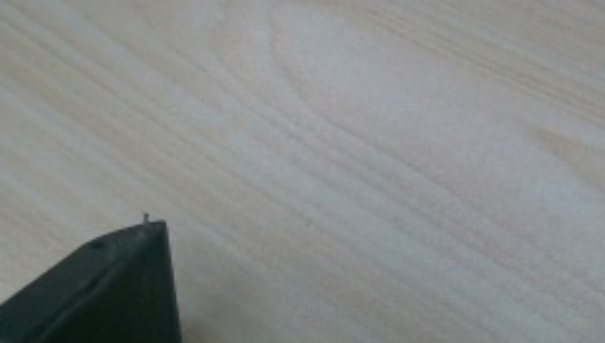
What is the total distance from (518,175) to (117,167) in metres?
0.088

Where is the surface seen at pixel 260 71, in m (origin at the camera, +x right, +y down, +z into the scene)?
(-0.009, -0.023, 0.133)

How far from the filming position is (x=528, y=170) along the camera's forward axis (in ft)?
0.362

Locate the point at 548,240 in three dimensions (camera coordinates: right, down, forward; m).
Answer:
(0.049, 0.014, 0.103)

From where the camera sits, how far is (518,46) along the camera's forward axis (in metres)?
0.123

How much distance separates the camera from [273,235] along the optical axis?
11.5 centimetres

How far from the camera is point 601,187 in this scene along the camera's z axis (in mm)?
105

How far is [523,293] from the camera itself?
0.326 ft

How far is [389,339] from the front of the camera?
0.101 meters

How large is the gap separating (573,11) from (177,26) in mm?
96

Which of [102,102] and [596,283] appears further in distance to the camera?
[102,102]

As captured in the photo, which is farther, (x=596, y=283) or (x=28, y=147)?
(x=28, y=147)

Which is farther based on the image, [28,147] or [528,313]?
[28,147]

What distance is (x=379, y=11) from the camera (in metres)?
0.134

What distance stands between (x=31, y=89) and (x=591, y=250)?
132 millimetres

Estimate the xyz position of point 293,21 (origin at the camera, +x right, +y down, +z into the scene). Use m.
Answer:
(-0.002, -0.036, 0.138)

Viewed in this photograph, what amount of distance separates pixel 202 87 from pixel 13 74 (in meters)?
0.047

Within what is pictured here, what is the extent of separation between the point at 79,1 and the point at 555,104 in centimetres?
12.0

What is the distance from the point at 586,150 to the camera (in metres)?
0.109

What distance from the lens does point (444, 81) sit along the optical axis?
123 millimetres

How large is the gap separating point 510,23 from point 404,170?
0.046m
